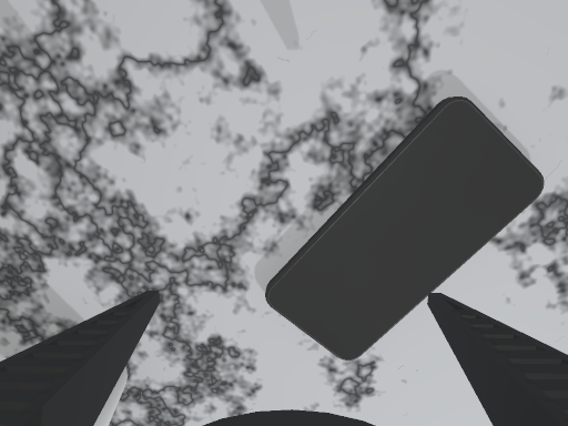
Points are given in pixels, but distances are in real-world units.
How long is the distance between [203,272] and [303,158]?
8.4 centimetres

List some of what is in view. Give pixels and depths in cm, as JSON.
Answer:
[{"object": "phone", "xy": [405, 230], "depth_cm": 17.5}]

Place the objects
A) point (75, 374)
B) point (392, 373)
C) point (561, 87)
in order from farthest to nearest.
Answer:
point (392, 373) → point (561, 87) → point (75, 374)

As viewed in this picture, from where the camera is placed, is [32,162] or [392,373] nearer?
[32,162]

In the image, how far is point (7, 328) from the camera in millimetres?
206

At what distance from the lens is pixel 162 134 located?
0.17 m

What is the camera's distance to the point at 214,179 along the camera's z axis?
178mm

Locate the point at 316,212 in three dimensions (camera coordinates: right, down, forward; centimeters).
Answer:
(1.7, 0.0, 18.2)

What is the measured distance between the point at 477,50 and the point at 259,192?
0.398 ft

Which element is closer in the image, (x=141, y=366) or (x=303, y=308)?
(x=303, y=308)

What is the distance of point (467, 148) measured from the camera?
0.16 meters

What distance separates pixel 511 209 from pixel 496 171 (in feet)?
0.07

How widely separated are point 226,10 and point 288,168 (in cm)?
7.6

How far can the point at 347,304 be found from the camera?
18.8 centimetres

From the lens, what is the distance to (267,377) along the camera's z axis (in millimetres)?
213

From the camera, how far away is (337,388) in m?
0.21

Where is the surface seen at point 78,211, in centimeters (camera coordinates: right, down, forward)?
(-10.9, -0.1, 18.4)

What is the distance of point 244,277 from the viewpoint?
0.19 m
